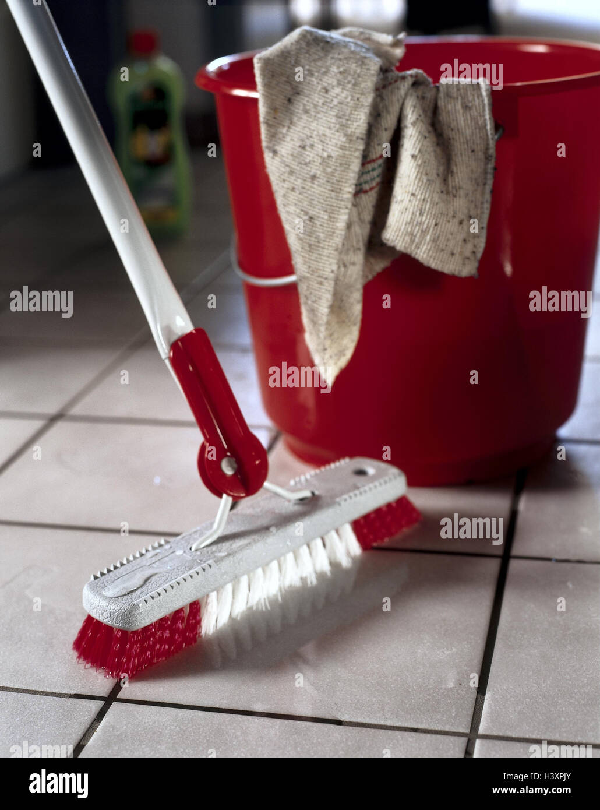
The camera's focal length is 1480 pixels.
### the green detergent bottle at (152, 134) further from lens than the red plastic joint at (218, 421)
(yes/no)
yes

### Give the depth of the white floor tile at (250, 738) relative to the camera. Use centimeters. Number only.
82.7

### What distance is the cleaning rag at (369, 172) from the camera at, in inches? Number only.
36.7

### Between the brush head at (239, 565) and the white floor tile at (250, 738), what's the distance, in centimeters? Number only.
11.6

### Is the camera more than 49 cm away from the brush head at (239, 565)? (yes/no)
yes

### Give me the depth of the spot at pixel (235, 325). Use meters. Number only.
1.434

